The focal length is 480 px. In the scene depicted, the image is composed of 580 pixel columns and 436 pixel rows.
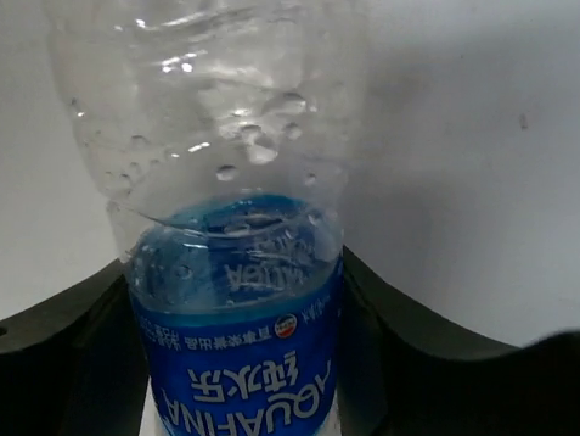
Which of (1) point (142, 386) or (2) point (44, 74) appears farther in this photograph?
(2) point (44, 74)

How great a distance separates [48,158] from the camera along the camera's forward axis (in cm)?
14.9

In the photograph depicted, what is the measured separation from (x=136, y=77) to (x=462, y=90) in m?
0.091

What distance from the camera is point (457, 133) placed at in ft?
0.456

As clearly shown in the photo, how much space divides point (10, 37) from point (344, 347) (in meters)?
0.130

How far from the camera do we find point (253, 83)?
0.409 feet

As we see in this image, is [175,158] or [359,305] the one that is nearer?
[359,305]

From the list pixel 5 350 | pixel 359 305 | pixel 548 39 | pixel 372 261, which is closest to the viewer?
pixel 5 350

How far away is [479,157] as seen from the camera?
5.55 inches

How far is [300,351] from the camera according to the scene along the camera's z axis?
101 millimetres

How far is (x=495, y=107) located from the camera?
136 millimetres

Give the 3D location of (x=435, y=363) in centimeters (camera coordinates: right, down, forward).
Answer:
(1.5, 1.5, 4.9)

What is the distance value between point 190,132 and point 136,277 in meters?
0.044

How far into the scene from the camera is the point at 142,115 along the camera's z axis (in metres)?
0.131

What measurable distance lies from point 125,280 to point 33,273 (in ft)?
0.261

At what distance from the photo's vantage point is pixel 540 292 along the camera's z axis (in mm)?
156

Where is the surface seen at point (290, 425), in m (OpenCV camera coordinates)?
(0.000, 0.045, 0.105)

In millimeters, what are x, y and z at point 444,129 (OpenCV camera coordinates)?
(45, -26, 139)

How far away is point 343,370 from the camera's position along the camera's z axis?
10.2cm

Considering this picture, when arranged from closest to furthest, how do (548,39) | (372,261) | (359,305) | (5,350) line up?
(5,350), (359,305), (548,39), (372,261)

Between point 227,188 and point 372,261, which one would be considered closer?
point 227,188

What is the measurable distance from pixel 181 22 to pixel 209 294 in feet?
0.239

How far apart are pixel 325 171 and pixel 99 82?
0.229 feet
